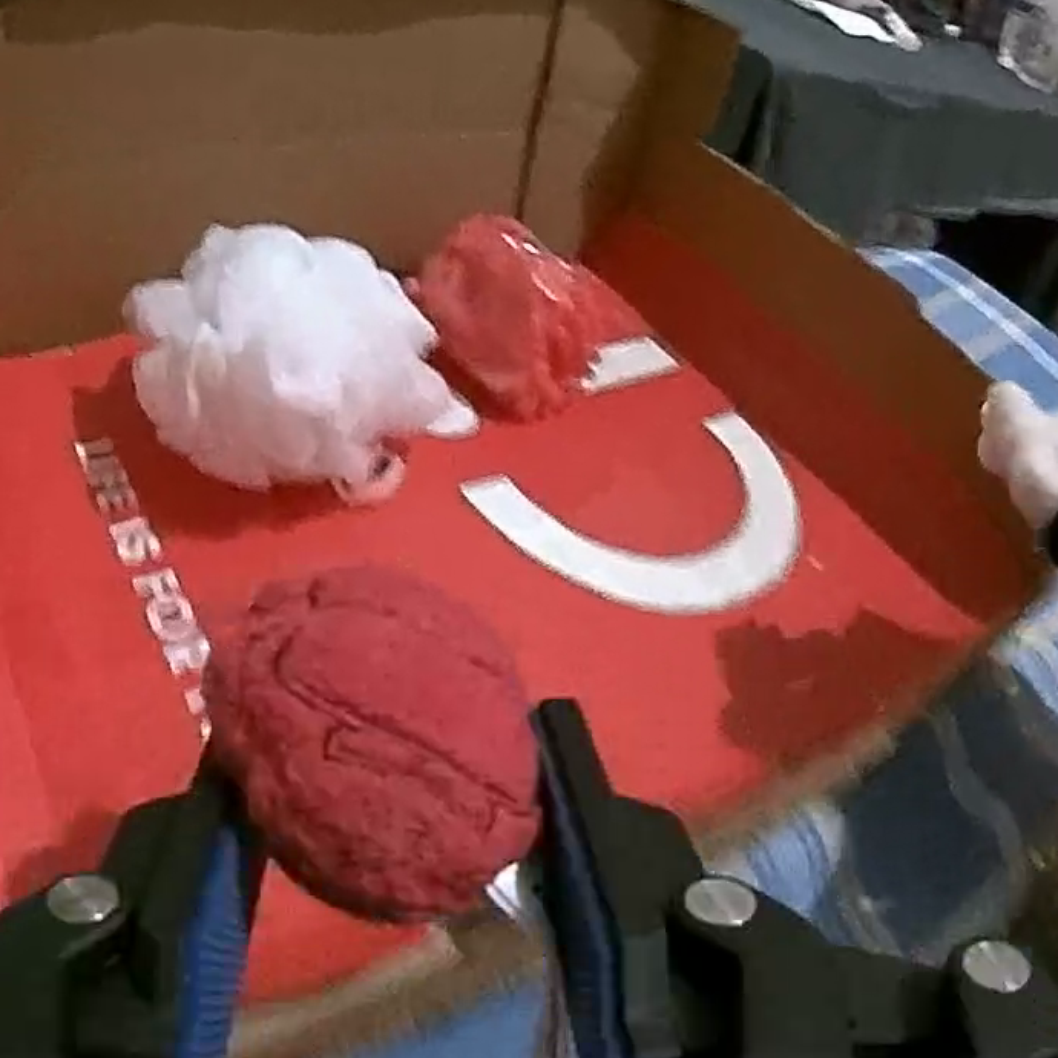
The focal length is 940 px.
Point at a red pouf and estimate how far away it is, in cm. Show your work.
Pixel: (508, 333)
Endpoints: (443, 244), (581, 382)
Size in the image = √((581 - 443)² + (382 - 244)²) = 195 px
Physical size ≈ 7.2 cm
Depth = focal length × physical size / size in the image = 940 × 7.2 / 195 = 34.7 cm
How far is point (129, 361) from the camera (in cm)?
33.1
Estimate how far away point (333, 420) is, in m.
0.26
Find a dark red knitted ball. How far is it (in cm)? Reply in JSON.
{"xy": [374, 762], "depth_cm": 9.2}
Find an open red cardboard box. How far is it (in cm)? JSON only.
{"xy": [29, 652], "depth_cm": 23.2}
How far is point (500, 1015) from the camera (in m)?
0.18
